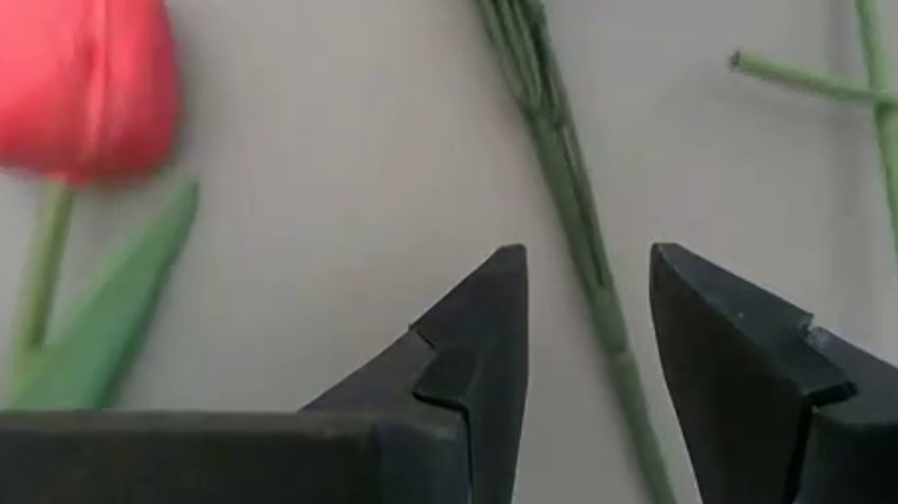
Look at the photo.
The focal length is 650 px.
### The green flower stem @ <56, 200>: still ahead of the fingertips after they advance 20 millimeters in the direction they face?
no

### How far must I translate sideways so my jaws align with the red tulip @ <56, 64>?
8.3 centimeters to the left

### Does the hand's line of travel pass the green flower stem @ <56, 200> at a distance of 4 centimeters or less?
no

